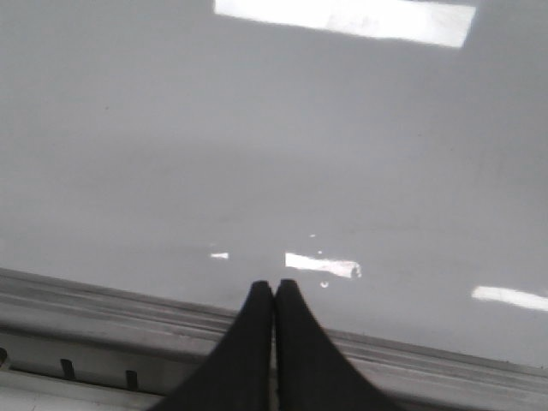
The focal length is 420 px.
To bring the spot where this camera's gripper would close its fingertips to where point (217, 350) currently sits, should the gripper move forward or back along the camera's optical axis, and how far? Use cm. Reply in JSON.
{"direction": "back", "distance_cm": 3.9}

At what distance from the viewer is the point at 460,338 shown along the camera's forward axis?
0.164m

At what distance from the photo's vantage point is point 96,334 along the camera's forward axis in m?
0.155

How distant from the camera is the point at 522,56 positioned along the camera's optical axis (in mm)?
169

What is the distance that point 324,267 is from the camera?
0.163 meters

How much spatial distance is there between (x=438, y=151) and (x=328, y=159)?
4.4 centimetres

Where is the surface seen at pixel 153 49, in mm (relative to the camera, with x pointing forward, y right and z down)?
(163, -48, -57)

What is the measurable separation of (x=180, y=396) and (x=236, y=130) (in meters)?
0.113

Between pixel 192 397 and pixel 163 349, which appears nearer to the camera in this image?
pixel 192 397

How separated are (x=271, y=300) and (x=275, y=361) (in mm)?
14

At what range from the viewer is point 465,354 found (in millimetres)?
164

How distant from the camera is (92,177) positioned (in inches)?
6.31

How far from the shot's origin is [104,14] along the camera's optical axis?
0.162 m

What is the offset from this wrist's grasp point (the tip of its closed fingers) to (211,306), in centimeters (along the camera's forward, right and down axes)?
(4.2, -2.6, 1.0)

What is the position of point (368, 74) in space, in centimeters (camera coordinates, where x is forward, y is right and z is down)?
(16.6, 3.6, -4.8)

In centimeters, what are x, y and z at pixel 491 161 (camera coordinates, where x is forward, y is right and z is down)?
(16.7, 8.5, -1.4)

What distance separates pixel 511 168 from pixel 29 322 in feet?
0.631

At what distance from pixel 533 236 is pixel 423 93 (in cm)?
7.1

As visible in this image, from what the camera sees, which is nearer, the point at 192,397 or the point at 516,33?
the point at 192,397

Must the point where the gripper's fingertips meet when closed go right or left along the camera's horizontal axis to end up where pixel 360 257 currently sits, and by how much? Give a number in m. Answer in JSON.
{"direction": "right", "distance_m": 0.032}

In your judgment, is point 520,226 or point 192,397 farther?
point 520,226

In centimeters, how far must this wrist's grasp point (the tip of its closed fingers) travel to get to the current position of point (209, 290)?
5.1

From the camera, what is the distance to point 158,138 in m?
0.162

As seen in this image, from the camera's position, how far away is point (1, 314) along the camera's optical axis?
6.08 inches
